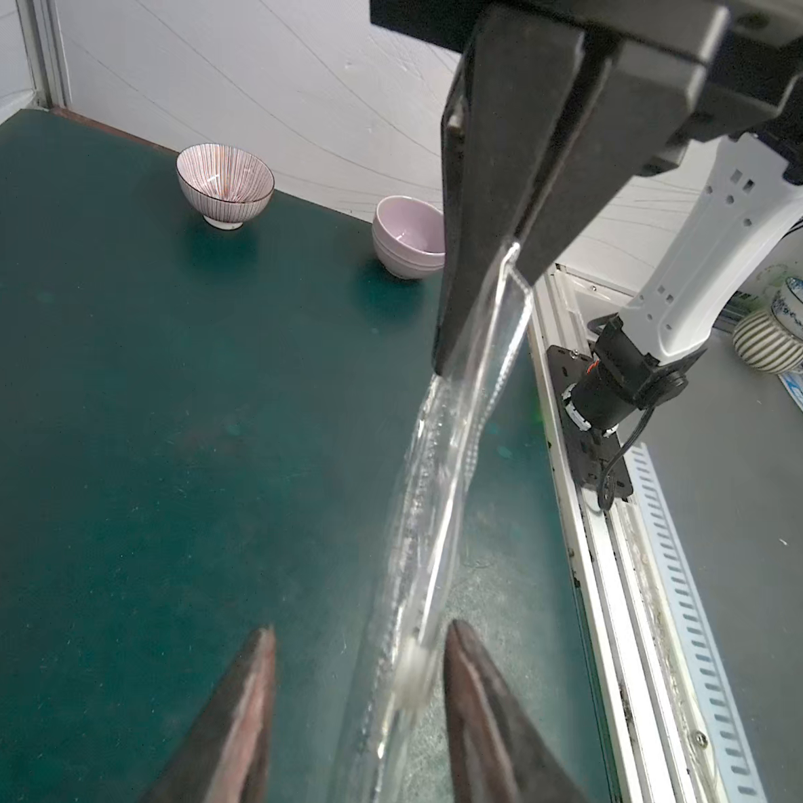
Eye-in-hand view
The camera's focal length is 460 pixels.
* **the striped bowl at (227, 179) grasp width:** 11.8 centimetres
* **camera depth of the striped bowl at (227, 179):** 57.6 centimetres
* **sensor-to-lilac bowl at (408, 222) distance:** 63.2 centimetres
